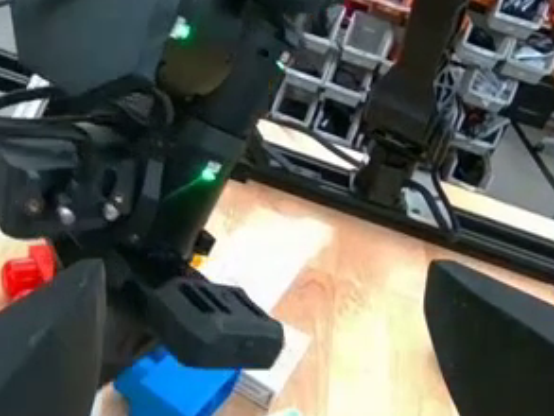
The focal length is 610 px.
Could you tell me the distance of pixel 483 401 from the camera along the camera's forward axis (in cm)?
9.2

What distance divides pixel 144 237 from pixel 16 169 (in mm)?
66

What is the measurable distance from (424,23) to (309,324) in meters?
0.283

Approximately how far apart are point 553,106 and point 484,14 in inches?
105.06

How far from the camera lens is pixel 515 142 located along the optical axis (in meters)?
3.967

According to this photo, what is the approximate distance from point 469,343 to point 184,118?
0.181 metres

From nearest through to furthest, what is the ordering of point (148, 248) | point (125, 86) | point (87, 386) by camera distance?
1. point (87, 386)
2. point (125, 86)
3. point (148, 248)

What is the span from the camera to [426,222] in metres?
0.678

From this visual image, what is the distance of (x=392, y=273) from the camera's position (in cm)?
60.2

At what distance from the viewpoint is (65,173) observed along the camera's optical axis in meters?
0.228

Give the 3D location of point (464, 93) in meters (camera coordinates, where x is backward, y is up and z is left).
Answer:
(-2.210, 0.405, -0.648)

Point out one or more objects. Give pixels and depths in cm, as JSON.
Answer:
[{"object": "blue block", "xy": [176, 394], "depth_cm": 34.9}]

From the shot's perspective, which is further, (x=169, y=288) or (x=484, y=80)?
(x=484, y=80)

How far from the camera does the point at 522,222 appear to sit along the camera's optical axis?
2.558 feet

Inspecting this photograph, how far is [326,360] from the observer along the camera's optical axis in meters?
0.465

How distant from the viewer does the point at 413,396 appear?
18.25 inches

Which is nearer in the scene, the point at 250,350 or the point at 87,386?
the point at 87,386

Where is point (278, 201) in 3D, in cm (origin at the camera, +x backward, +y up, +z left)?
(-65.1, 0.8, 0.0)
